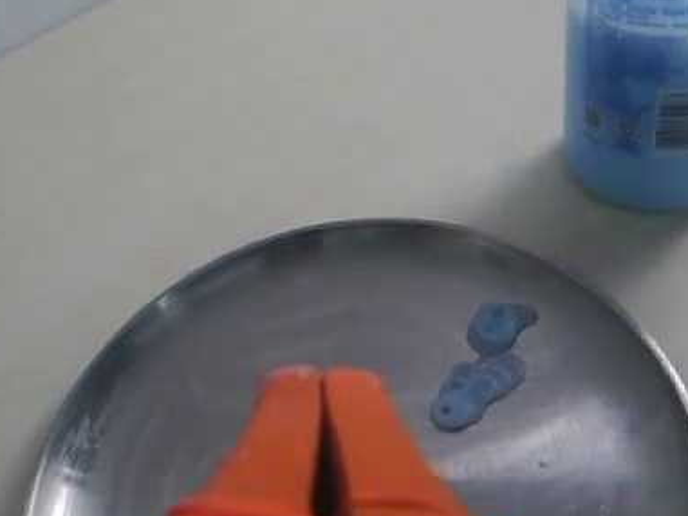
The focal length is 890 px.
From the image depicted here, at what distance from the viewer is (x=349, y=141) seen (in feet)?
1.643

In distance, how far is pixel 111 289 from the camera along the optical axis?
450 millimetres

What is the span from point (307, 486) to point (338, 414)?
1.4 centimetres

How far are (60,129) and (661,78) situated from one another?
1.192 ft

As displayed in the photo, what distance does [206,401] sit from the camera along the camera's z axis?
0.390 metres

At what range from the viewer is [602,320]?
14.93 inches

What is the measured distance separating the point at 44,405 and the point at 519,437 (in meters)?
0.211

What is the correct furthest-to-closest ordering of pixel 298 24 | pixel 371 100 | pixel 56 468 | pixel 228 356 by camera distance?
pixel 298 24 > pixel 371 100 > pixel 228 356 > pixel 56 468

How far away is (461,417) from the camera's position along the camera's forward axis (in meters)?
0.365

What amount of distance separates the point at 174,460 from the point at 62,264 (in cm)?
14.9

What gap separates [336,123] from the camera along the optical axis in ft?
1.682

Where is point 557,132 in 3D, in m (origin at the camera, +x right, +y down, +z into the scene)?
(0.114, -0.067, 0.477)

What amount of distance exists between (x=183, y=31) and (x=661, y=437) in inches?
16.51

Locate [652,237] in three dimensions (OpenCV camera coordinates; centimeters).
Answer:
(14.3, -1.0, 41.7)

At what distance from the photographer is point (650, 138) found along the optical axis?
392mm

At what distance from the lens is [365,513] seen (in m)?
0.084

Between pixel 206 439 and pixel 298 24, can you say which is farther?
pixel 298 24

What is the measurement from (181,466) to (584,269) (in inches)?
7.78

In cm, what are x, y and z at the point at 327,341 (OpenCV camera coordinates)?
(-0.7, 3.8, 40.3)

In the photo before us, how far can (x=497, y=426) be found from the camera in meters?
0.361

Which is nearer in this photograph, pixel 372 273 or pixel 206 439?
pixel 206 439

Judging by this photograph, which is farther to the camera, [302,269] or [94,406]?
[302,269]

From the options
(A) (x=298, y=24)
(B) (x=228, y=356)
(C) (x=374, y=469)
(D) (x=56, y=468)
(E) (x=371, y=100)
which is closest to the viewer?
(C) (x=374, y=469)
